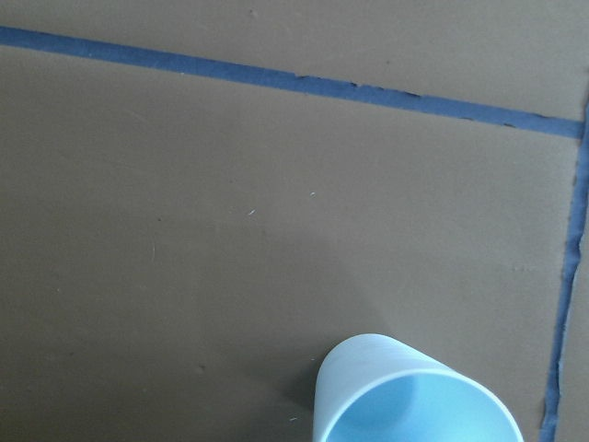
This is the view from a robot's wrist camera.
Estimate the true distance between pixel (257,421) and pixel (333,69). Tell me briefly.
Approximately 185 mm.

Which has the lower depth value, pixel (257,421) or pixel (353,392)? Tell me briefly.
Going with pixel (353,392).

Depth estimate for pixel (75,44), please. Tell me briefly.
Roughly 215 mm from the viewpoint.

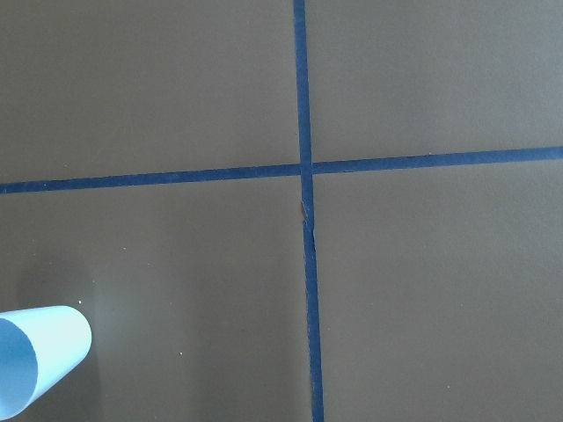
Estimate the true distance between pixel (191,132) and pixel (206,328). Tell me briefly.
Approximately 175 mm.

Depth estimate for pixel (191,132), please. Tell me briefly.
Roughly 364 mm from the viewpoint.

